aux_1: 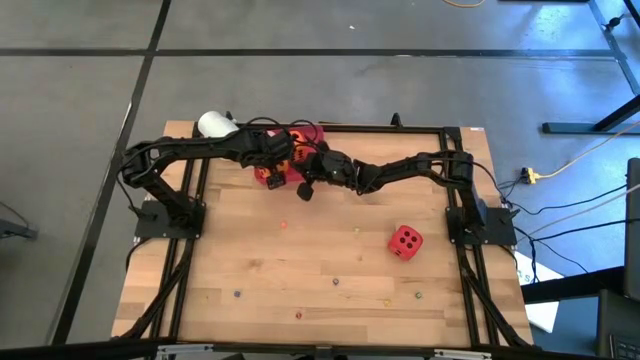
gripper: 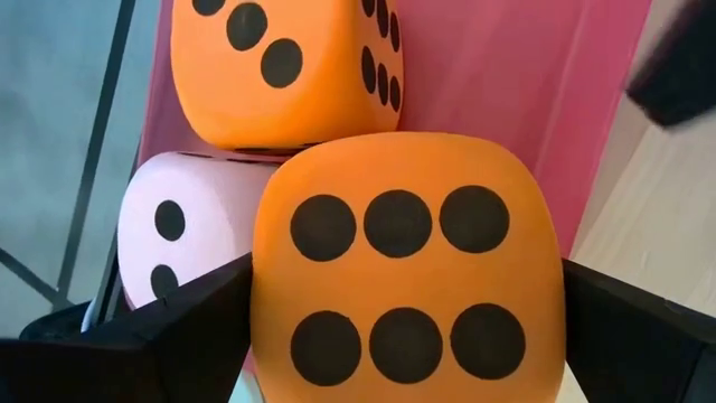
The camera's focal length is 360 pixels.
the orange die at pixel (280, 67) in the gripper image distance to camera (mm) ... 125
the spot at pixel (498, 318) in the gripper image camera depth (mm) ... 84
